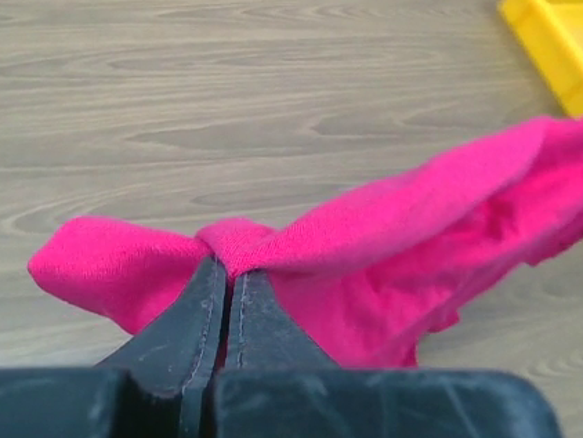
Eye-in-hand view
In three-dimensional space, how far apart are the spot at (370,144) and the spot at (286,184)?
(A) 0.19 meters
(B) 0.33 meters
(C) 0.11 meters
C
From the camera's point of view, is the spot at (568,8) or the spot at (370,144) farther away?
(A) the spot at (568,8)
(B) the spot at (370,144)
A
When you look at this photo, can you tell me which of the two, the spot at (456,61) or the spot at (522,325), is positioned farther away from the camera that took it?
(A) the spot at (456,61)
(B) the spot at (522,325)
A
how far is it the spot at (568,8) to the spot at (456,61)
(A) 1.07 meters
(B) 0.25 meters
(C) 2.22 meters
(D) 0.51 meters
B
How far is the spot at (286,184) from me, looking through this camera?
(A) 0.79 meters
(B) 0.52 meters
B
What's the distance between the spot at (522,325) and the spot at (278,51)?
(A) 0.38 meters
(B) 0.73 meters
A
